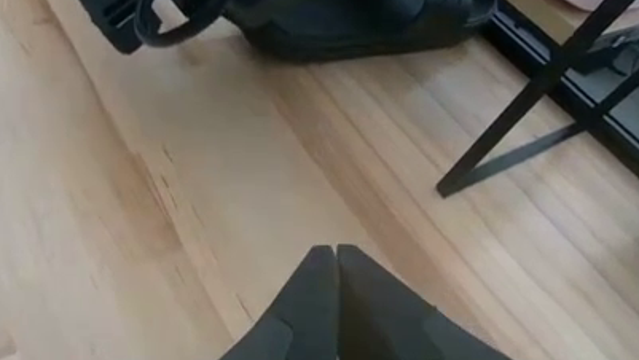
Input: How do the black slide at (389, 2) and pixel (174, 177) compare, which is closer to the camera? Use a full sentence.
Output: Between the black slide at (389, 2) and pixel (174, 177), the one closer to the camera is pixel (174, 177).
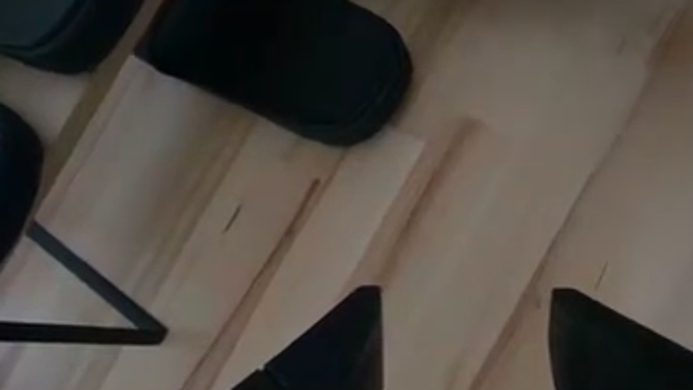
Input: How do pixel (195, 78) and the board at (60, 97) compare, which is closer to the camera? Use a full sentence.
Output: Between pixel (195, 78) and the board at (60, 97), the one closer to the camera is the board at (60, 97).
